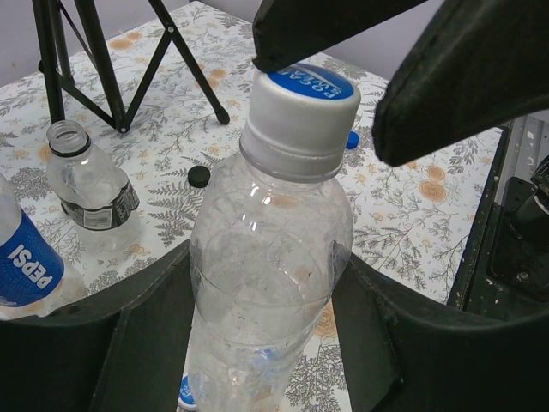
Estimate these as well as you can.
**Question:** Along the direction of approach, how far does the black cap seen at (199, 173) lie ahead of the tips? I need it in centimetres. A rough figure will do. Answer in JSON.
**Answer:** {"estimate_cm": 23}

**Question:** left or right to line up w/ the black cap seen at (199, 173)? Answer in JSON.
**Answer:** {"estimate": "left"}

